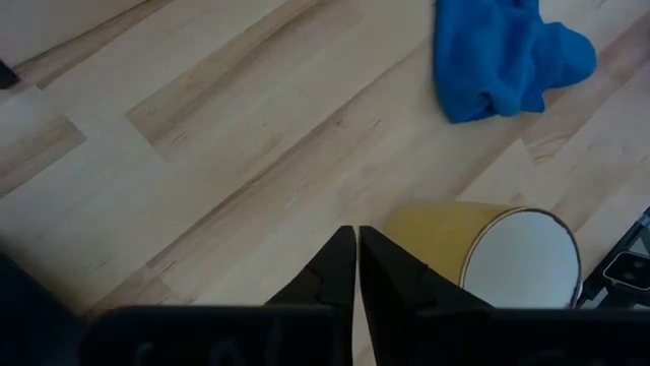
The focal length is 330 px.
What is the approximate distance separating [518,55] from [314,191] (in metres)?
0.219

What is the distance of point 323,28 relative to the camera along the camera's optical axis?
0.273 m

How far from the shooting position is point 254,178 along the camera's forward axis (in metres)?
0.263

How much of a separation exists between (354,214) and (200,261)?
133mm

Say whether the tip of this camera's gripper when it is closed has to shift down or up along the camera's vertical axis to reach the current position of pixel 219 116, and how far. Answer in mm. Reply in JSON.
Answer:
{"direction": "up", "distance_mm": 73}

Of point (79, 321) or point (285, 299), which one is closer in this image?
point (285, 299)

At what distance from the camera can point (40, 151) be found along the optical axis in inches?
8.67

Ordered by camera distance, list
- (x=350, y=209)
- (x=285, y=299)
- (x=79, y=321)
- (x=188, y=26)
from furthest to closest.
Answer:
(x=350, y=209) > (x=188, y=26) > (x=79, y=321) > (x=285, y=299)

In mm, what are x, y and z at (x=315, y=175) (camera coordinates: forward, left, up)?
(278, 10, 9)

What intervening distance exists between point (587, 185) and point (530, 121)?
113 millimetres

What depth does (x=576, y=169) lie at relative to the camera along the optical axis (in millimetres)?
368

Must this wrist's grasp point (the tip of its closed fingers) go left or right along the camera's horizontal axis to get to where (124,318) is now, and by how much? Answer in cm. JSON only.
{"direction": "left", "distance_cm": 3.2}

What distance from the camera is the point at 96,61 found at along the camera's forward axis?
0.744 ft

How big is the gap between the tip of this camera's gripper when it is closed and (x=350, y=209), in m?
0.180

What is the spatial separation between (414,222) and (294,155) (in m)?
0.112

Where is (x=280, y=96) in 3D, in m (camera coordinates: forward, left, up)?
(0.266, 0.038, 0.073)

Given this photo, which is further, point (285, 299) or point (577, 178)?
point (577, 178)

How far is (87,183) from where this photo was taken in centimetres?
22.9

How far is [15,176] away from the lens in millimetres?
217

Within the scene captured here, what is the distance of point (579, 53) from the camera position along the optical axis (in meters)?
0.326

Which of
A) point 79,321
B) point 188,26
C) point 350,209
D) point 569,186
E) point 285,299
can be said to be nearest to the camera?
point 285,299

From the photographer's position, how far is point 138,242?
9.48 inches

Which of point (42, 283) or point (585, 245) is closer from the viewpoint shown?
point (42, 283)

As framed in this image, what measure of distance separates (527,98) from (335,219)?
221 mm

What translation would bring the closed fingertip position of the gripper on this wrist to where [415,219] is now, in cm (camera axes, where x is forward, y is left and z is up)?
(15.3, -6.1, -0.7)

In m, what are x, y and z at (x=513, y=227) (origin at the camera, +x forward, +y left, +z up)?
(0.195, -0.111, -0.025)

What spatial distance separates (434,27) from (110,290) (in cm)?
34.7
